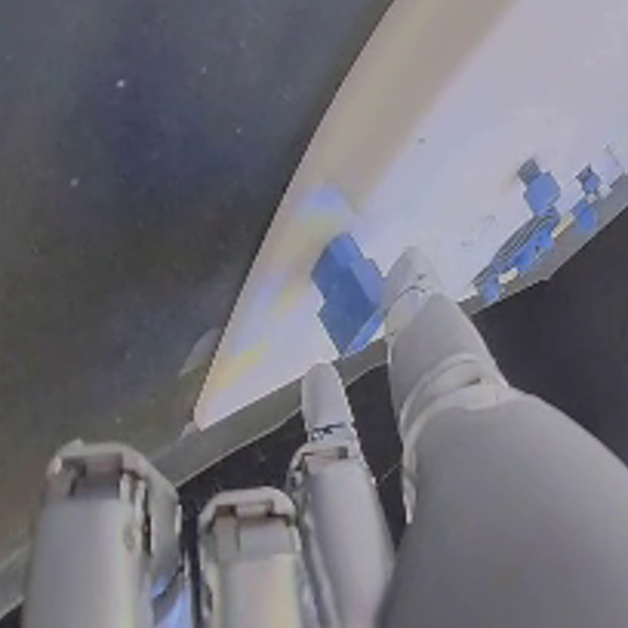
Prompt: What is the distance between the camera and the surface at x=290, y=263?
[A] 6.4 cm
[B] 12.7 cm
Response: B

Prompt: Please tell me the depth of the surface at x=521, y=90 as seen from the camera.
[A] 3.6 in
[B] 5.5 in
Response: A

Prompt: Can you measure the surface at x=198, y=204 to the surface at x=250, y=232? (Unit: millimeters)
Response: 21 mm.

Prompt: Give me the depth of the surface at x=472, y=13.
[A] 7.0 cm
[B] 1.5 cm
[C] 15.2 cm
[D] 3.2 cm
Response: A

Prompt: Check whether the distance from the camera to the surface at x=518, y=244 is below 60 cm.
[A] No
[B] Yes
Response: B

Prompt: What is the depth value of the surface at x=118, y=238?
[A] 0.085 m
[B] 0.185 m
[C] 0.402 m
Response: A

